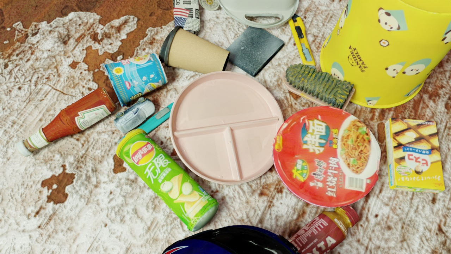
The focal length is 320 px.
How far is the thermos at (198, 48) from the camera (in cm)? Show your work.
Opposite edges: (164, 40), (224, 70)
True span across the view ≈ 14.7 cm
Apparent span = sqrt((224 - 164)^2 + (70 - 40)^2) = 67 px
Depth = focal length * true span / apparent span = 320 * 14.7 / 67 = 70.2 cm
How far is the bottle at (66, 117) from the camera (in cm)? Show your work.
Opposite edges: (19, 152), (110, 97)
True span across the view ≈ 21.9 cm
Apparent span = sqrt((110 - 19)^2 + (152 - 97)^2) = 106 px
Depth = focal length * true span / apparent span = 320 * 21.9 / 106 = 66.1 cm
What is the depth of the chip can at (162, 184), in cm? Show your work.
Opposite edges: (124, 136), (209, 221)
True span across the view ≈ 22.4 cm
Apparent span = sqrt((209 - 124)^2 + (221 - 136)^2) = 120 px
Depth = focal length * true span / apparent span = 320 * 22.4 / 120 = 59.7 cm
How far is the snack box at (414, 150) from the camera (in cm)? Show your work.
Opposite edges: (414, 119), (414, 191)
True span across the view ≈ 13.8 cm
Apparent span = 191 - 119 = 72 px
Depth = focal length * true span / apparent span = 320 * 13.8 / 72 = 61.3 cm
